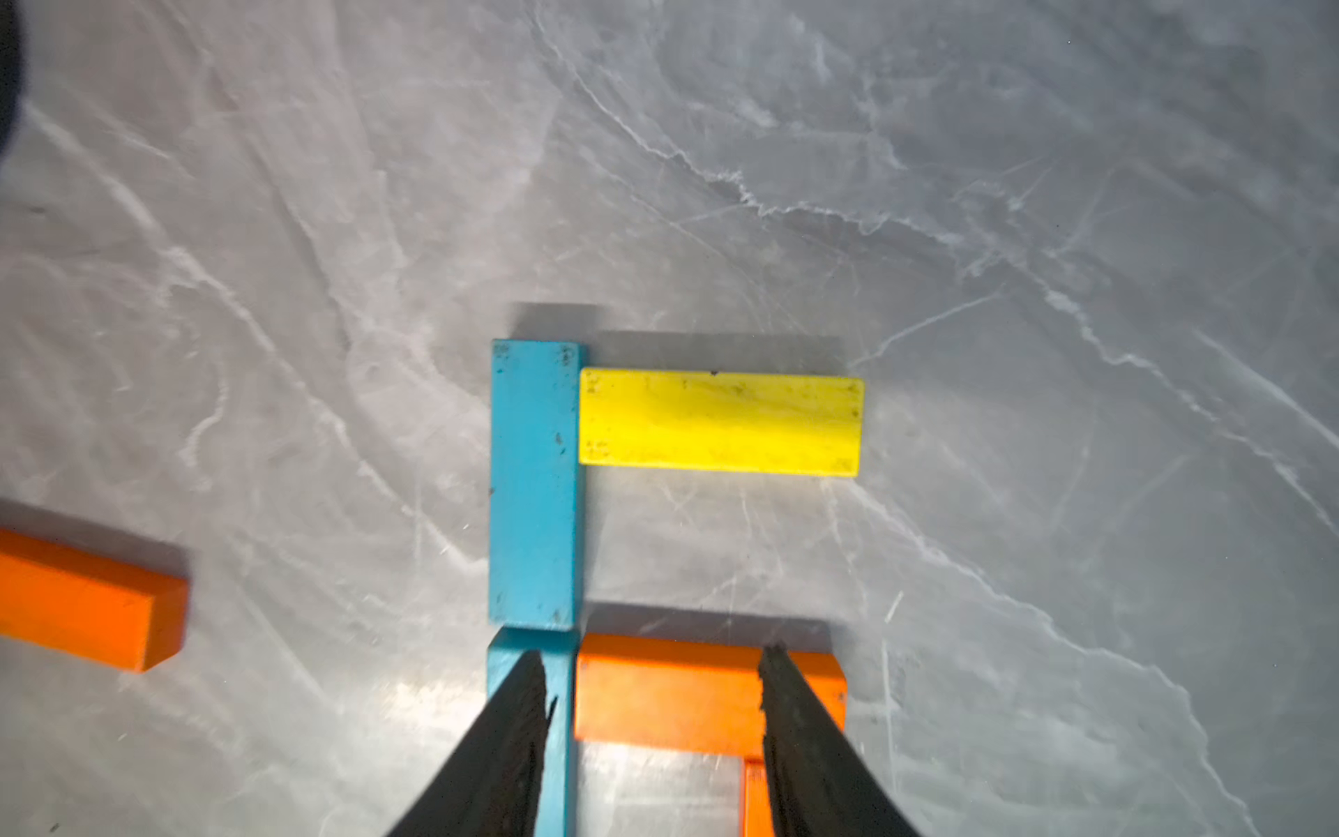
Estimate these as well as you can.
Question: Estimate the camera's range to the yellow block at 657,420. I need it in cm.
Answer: 15.1cm

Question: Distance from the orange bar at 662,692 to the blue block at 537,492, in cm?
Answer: 7.6cm

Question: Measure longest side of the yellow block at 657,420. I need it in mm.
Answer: 90mm

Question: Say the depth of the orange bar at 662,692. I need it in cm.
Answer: 15.8cm

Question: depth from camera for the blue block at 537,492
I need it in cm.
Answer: 15.6cm

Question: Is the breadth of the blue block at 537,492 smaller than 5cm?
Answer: yes

